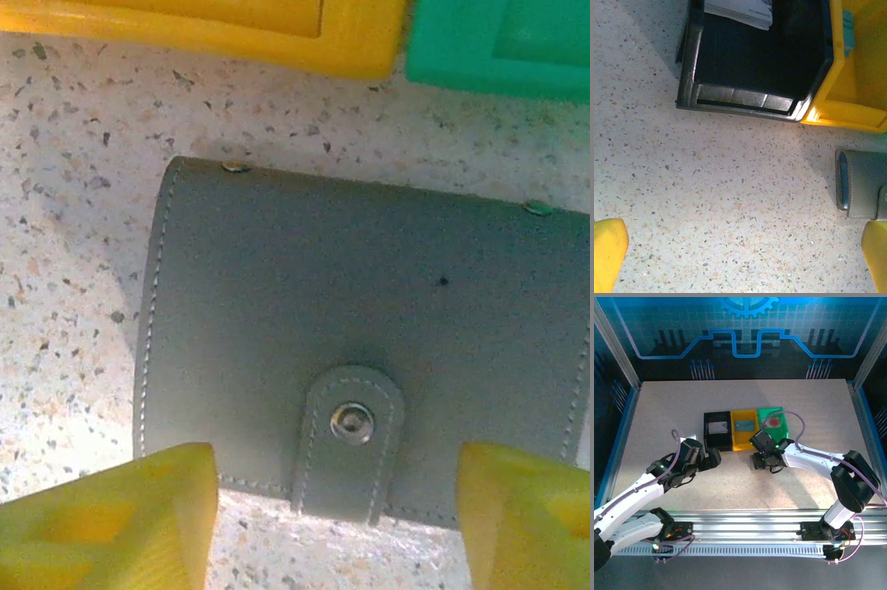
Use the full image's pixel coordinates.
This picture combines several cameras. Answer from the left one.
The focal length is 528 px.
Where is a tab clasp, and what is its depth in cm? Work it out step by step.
Location: (354, 437)
Edge pixels: (301, 434), (395, 451)
Size in the image = √((395 - 301)² + (451 - 434)²) = 96 px
Physical size ≈ 2.2 cm
Distance from the camera = focal length · physical size / size in the image = 528 · 2.2 / 96 = 12.1 cm
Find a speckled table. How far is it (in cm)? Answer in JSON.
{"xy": [17, 216], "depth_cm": 14.4}
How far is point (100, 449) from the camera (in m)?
0.147
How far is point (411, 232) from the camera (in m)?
0.118
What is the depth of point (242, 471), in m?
0.127
